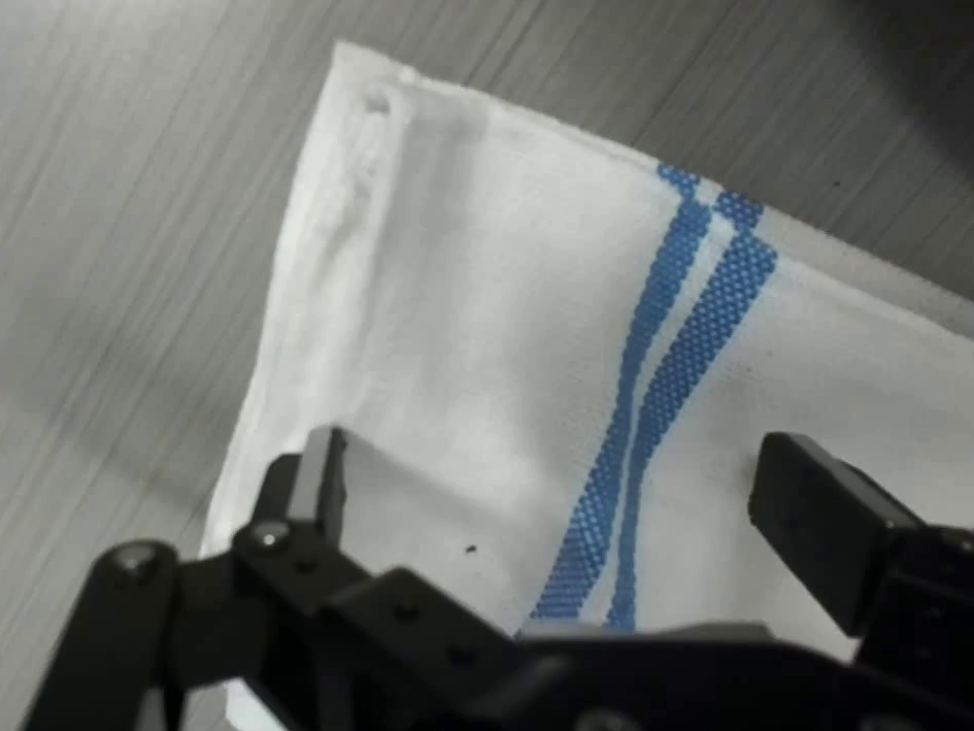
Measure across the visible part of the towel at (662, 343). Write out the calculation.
Actual size ≈ 10.2 cm
Opposite edges: (590, 623), (705, 179)
Apparent size = sqrt((705 - 590)^2 + (623 - 179)^2) = 459 px
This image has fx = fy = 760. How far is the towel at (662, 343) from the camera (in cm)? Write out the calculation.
Distance = focal length * actual size / apparent size = 760 * 10.2 / 459 = 16.9 cm
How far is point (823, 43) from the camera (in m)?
0.151
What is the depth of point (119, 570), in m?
0.103
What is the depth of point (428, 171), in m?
0.152
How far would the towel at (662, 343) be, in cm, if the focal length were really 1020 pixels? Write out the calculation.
Distance = focal length * actual size / apparent size = 1020 * 10.2 / 459 = 22.7 cm
